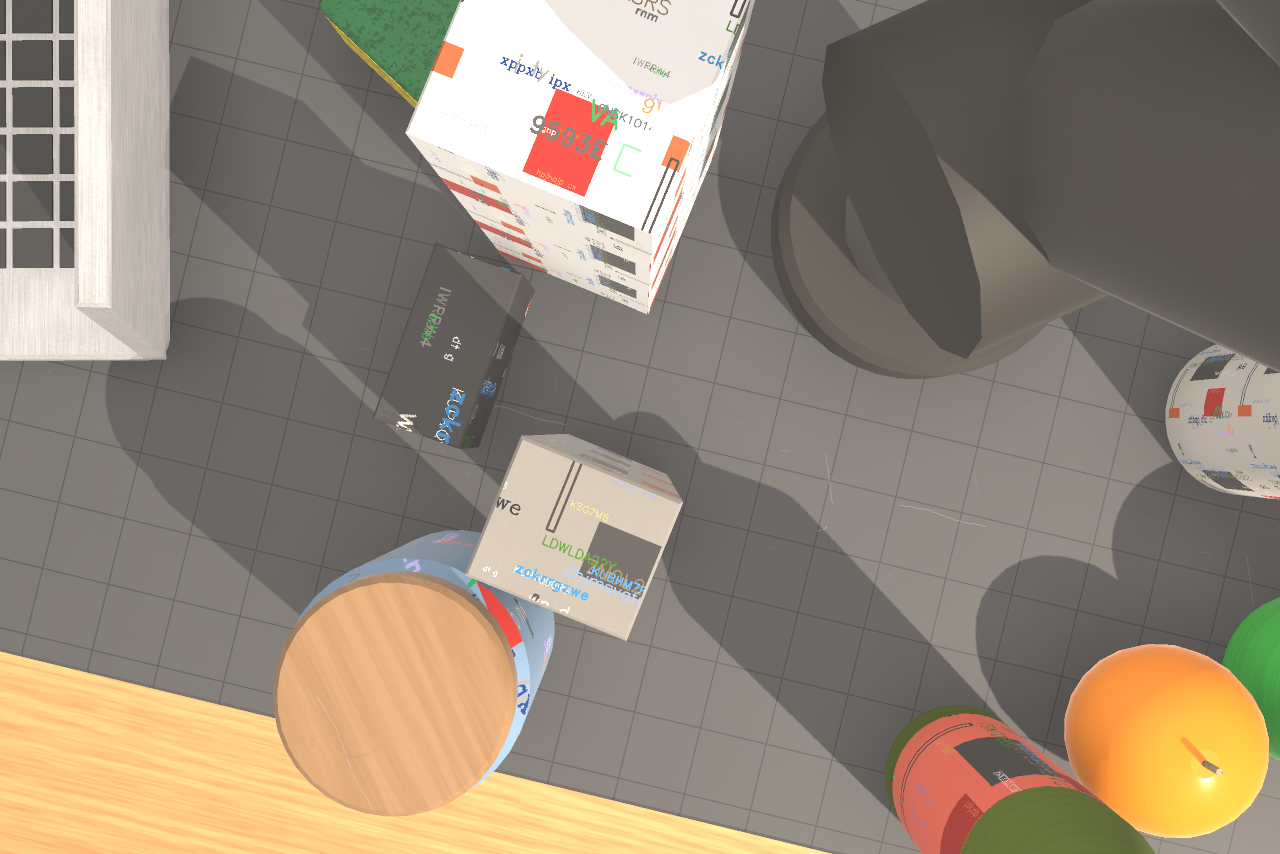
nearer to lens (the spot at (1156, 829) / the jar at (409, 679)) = the jar at (409, 679)
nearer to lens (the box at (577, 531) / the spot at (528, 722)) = the box at (577, 531)
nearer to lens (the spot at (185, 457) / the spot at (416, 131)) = the spot at (416, 131)
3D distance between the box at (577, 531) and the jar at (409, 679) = 3.7 in
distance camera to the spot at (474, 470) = 18.9 in
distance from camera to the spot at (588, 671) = 18.9 in
